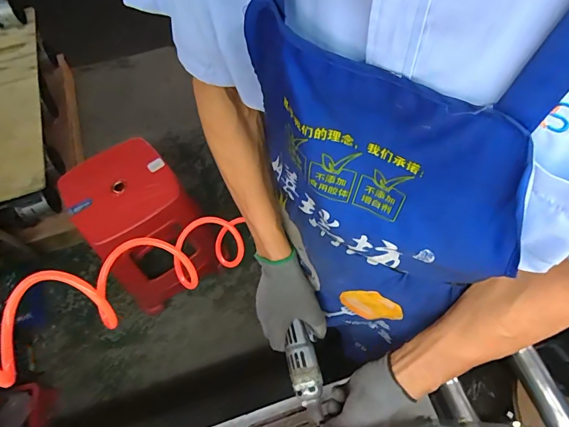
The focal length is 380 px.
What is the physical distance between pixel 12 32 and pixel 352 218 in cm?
206.4

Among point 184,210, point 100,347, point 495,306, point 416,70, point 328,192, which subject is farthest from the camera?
point 100,347

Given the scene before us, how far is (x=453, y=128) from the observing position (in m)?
0.222

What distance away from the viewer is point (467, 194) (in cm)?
25.4

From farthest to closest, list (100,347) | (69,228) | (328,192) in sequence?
(69,228) > (100,347) > (328,192)

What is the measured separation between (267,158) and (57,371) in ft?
4.039

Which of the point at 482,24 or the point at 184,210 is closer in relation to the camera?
the point at 482,24

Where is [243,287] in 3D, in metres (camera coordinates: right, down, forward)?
(-0.156, 0.285, 1.461)

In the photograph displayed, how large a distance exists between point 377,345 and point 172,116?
162.5 cm

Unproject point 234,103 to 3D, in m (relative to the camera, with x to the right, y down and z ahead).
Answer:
(-0.058, -0.128, 0.446)

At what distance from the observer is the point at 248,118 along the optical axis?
1.549 ft

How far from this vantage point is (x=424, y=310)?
17.82 inches

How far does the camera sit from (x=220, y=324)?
1.378m

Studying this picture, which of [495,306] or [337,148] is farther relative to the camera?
[495,306]

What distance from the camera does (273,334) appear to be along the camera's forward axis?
0.549 metres

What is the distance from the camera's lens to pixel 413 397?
0.432 m

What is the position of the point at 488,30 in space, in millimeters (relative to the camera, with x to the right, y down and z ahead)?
(95, -85, 175)

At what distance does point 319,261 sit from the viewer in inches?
18.90

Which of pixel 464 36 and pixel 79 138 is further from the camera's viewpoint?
pixel 79 138

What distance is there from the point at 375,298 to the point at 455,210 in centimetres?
22.3

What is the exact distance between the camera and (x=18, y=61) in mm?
1662

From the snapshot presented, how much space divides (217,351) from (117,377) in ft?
1.130

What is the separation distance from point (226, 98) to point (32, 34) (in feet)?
6.033
